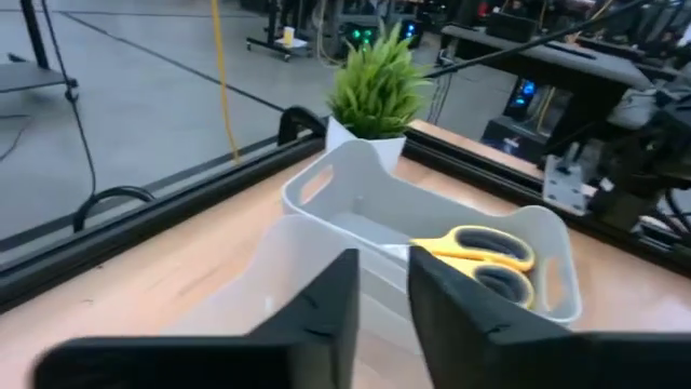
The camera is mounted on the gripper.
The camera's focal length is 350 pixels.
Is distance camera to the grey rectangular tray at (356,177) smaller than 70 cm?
Yes

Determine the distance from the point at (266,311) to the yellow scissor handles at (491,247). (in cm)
18.1 cm

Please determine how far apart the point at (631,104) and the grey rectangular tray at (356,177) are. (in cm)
36.8 cm

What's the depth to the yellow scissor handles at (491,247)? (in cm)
28.2 cm

